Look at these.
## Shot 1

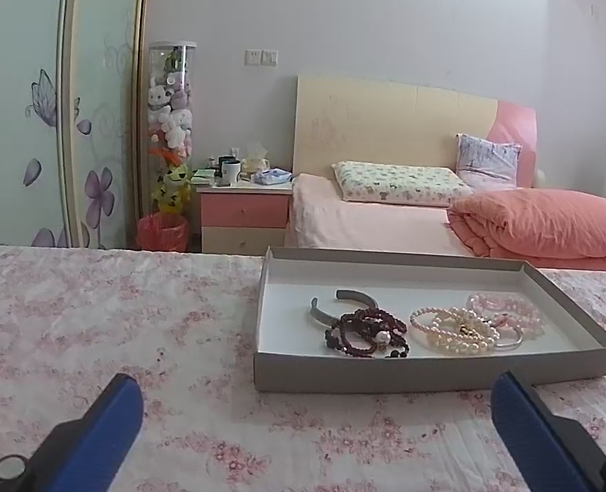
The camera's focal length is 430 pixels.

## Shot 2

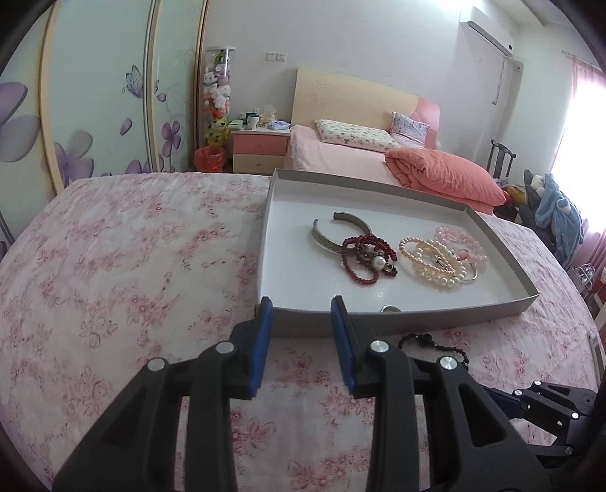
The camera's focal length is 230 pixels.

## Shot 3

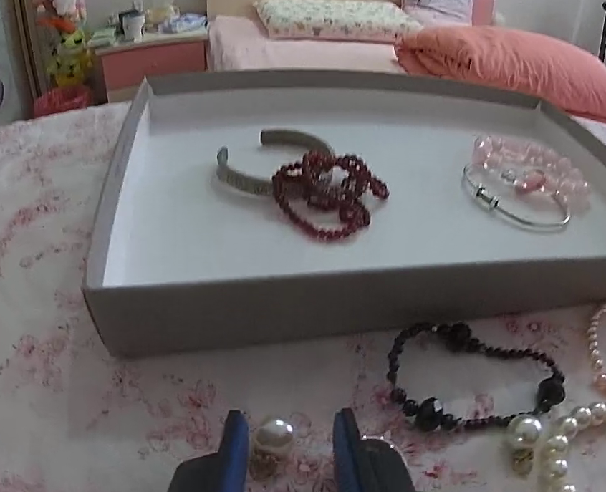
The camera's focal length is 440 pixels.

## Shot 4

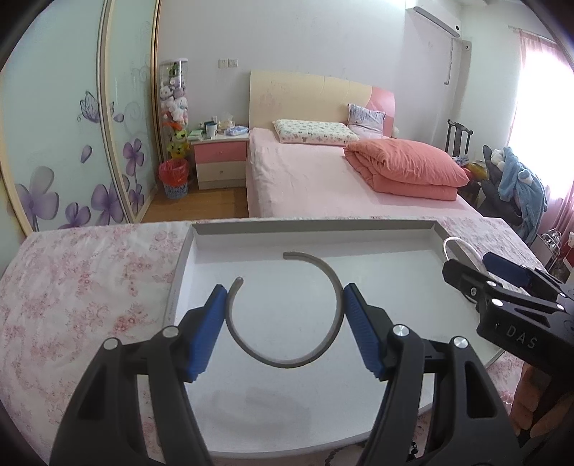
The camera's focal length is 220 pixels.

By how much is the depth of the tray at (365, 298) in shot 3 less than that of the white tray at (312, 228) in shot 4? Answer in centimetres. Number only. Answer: 9.8
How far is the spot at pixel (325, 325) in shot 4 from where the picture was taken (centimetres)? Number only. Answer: 17.5
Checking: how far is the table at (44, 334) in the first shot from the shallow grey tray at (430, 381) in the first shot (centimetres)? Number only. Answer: 33.5
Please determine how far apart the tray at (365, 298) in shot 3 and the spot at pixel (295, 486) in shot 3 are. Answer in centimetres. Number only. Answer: 6.5
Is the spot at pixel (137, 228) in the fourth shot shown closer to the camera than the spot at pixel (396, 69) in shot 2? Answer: Yes.
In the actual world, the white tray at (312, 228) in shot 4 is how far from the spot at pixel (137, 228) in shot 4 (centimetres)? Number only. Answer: 23.5
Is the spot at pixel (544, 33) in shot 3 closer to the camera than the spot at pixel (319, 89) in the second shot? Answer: No.
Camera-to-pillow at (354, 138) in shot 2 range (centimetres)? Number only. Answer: 157.2
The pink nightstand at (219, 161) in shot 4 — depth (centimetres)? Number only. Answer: 167.4
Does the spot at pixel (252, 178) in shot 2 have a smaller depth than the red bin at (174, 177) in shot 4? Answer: Yes.
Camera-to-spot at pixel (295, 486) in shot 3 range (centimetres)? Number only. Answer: 11.5
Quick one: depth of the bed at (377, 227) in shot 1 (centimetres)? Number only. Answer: 162.5
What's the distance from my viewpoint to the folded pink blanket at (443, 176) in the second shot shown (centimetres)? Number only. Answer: 99.5
